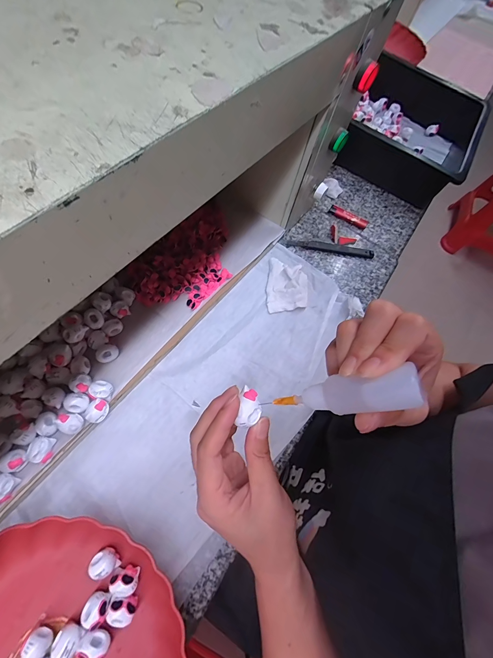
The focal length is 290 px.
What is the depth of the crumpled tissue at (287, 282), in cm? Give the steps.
Edge pixels: (274, 257), (274, 313)
True size ~ 8.7 cm
Size in pixels = 313 - 257 = 56 px
Distance = focal length * true size / size in pixels = 290 * 8.7 / 56 = 45.1 cm
